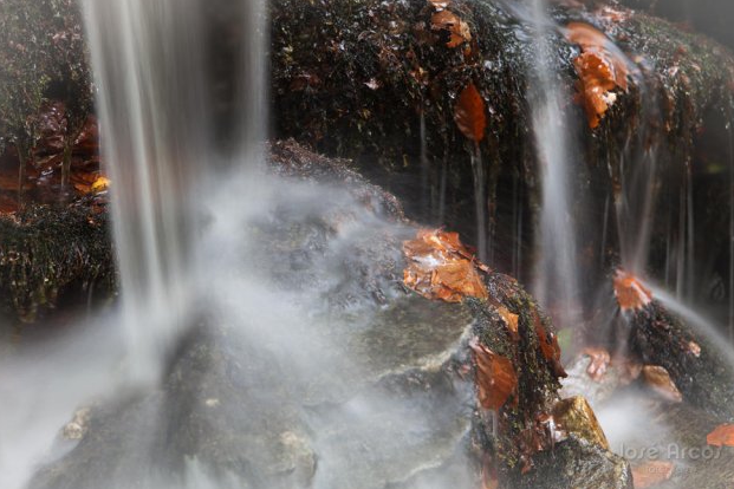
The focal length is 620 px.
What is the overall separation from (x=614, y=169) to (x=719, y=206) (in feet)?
6.38

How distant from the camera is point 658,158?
5459 millimetres

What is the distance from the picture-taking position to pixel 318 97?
4269 mm

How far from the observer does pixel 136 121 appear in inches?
130

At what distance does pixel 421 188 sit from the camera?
4.61 meters

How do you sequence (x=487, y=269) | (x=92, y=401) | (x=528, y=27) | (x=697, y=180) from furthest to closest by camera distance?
1. (x=697, y=180)
2. (x=528, y=27)
3. (x=487, y=269)
4. (x=92, y=401)

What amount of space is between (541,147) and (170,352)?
10.5 ft

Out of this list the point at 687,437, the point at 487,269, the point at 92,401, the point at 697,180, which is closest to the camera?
the point at 92,401

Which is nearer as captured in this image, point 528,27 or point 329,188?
point 329,188

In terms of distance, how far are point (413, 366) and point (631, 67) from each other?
12.6 feet

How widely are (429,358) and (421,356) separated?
0.13ft

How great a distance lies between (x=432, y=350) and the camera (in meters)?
2.70

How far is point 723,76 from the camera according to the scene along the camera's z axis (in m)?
6.04

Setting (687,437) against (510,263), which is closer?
(687,437)

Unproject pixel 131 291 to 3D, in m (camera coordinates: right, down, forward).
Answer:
(-1.27, 0.25, 3.34)

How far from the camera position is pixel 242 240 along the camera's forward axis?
3429mm

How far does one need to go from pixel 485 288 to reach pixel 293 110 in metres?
1.91

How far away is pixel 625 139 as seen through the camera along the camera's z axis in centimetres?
512

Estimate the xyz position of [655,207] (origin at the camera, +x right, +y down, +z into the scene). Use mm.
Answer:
(2645, -341, 5664)

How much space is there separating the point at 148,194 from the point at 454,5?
2.65m

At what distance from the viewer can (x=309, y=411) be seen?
251cm

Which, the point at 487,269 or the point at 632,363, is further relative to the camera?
the point at 632,363

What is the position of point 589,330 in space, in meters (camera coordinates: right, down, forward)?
(1.96, 0.76, 5.45)
